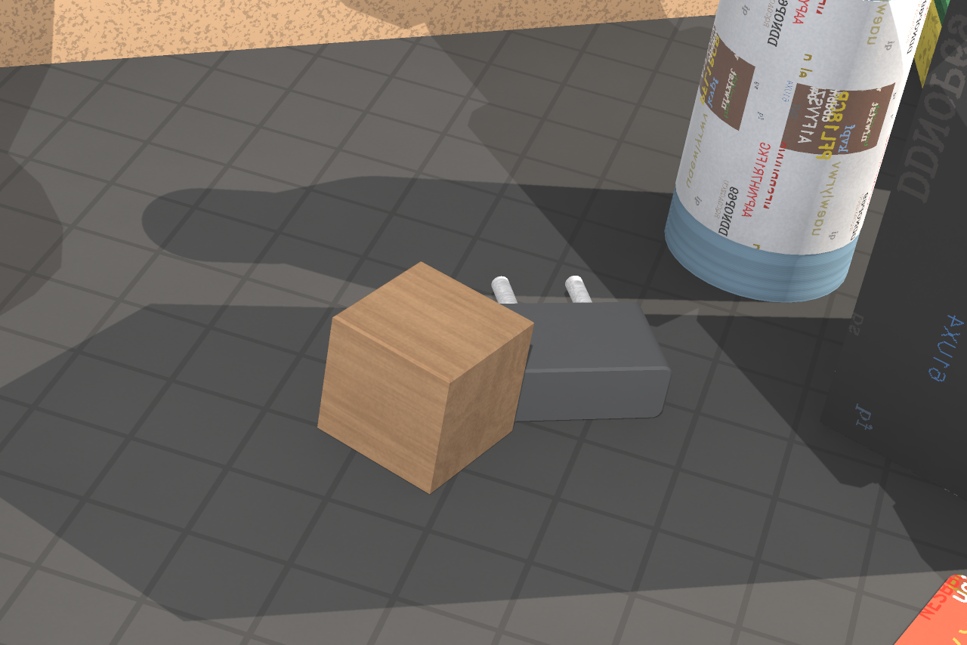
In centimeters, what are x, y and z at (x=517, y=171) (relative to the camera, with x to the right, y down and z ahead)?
(0.9, -4.1, 58.3)

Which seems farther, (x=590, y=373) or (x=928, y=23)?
(x=928, y=23)

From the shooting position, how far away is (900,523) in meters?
0.484

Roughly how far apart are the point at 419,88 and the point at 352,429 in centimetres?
16.7

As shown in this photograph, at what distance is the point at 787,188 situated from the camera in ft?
1.738

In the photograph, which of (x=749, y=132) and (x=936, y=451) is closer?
(x=936, y=451)

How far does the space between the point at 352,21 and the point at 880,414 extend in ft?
0.696

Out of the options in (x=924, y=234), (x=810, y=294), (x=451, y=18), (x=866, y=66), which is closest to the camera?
(x=924, y=234)

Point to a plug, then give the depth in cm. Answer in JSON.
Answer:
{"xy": [588, 359], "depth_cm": 49.1}

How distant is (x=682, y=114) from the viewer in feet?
2.045

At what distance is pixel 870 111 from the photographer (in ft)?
1.710

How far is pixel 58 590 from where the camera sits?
42.6 cm

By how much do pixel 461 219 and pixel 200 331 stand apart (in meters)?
0.088

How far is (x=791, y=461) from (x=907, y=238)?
0.060m

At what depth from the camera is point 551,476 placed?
0.478 metres

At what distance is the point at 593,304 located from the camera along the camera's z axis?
1.670 ft

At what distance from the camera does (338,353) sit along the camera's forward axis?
46.5 cm

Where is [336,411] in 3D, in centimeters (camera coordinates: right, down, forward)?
(-3.2, 2.0, 47.3)
